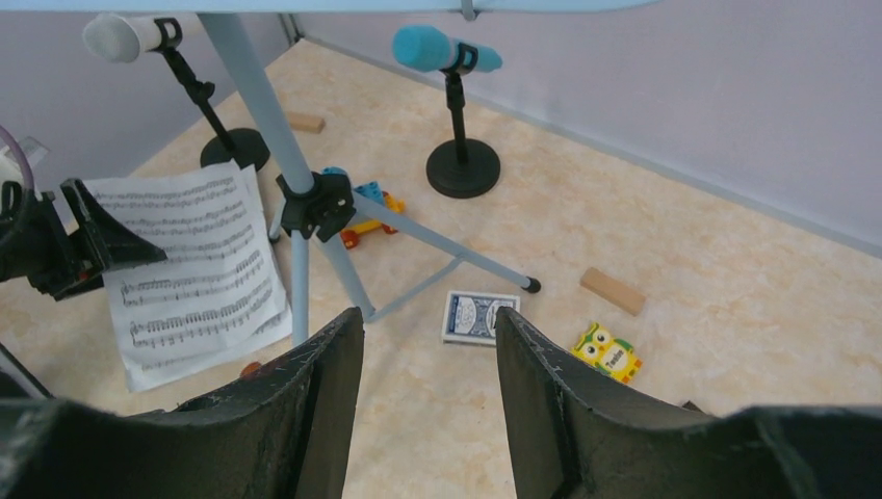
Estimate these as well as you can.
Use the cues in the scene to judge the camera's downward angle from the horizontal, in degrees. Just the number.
57
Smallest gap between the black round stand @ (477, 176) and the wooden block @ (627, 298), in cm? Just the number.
18.6
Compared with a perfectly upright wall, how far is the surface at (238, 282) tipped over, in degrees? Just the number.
83
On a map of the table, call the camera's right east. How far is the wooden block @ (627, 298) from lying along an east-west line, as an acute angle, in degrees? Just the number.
38
